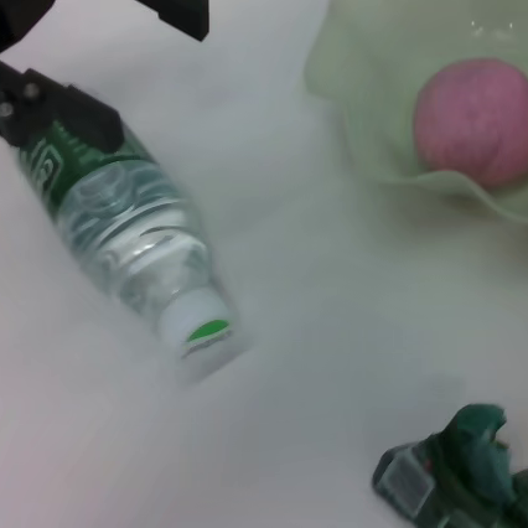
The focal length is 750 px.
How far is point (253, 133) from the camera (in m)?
0.44
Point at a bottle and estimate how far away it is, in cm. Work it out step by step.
Location: (122, 217)
Endpoints: (92, 280), (187, 199)
Apparent size = sqrt((187 - 92)^2 + (280 - 199)^2) = 125 px
Actual size: about 5.9 cm
Distance from the camera = focal length * actual size / apparent size = 750 * 5.9 / 125 = 35.4 cm
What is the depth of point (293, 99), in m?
0.45
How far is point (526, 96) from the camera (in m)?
0.36
